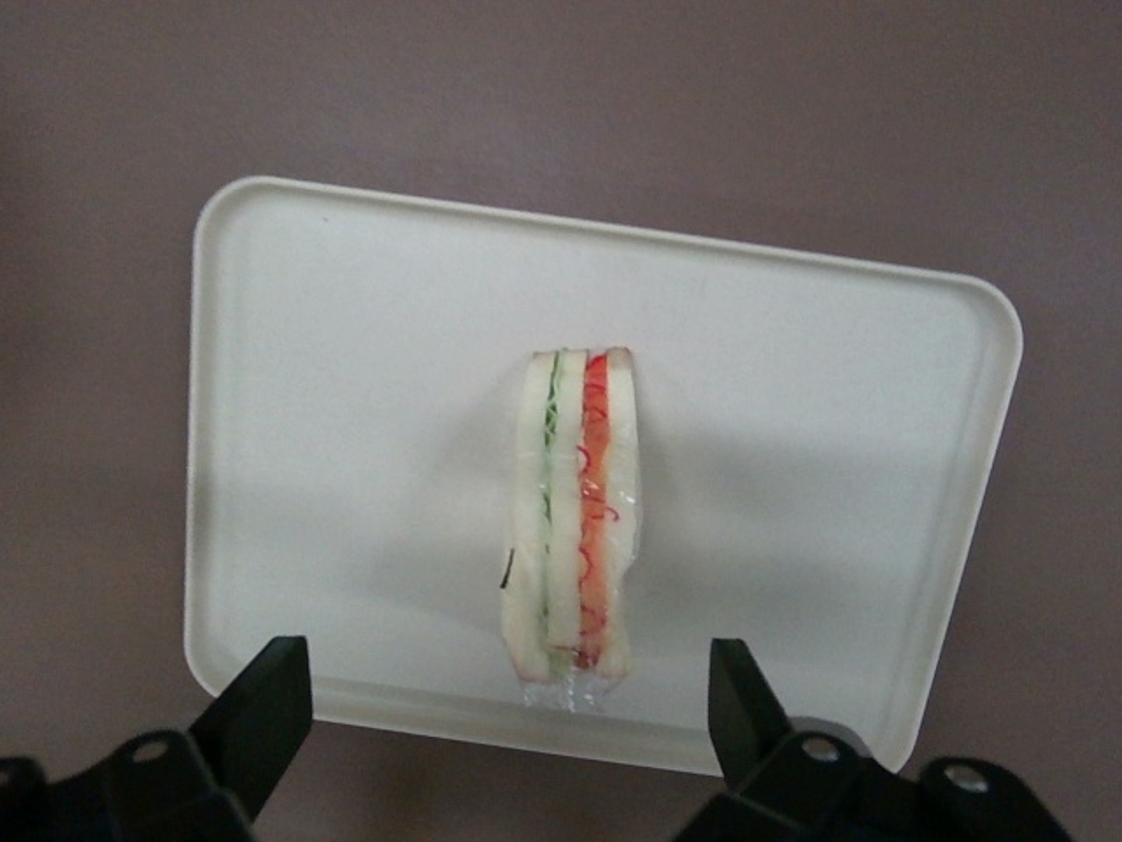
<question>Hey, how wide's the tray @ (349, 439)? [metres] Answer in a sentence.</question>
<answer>The tray @ (349, 439) is roughly 0.270 m across.</answer>
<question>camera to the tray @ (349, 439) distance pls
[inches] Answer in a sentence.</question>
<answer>In this image, the depth of the tray @ (349, 439) is roughly 13.1 in.</answer>
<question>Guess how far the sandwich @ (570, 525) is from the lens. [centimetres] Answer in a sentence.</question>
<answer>Measured from the camera, the sandwich @ (570, 525) is 28.6 cm away.</answer>
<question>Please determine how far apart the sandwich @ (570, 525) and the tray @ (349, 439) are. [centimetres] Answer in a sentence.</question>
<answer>The vector from the sandwich @ (570, 525) to the tray @ (349, 439) has a length of 12.2 cm.</answer>
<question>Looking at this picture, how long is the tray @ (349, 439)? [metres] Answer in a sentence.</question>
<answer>The longest side of the tray @ (349, 439) is approximately 0.386 m.</answer>
